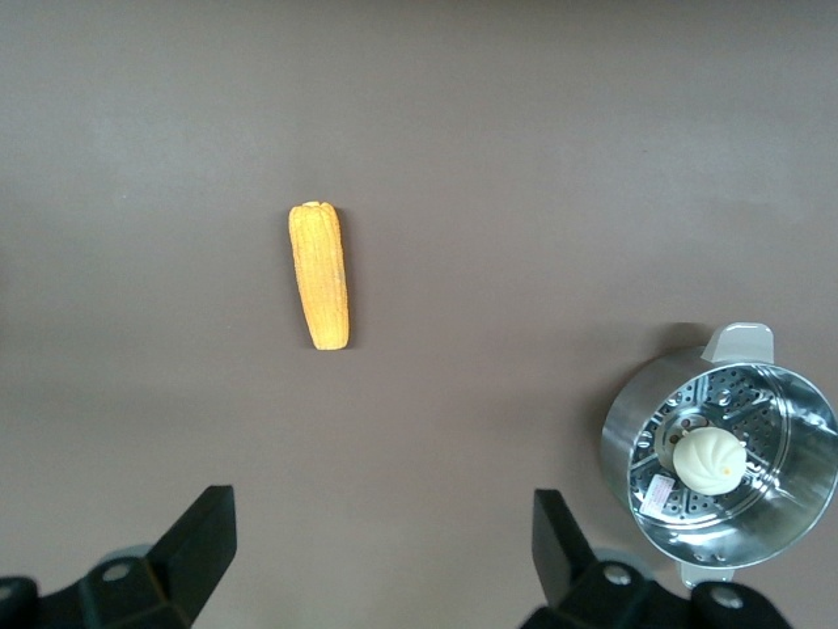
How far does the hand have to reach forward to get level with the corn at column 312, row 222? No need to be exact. 36 centimetres
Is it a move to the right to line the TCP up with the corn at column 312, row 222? nope
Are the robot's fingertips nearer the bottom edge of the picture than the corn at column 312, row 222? yep
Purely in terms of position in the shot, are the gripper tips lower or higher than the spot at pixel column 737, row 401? lower
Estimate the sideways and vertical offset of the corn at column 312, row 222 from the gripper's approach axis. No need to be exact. left: 10 centimetres and up: 11 centimetres
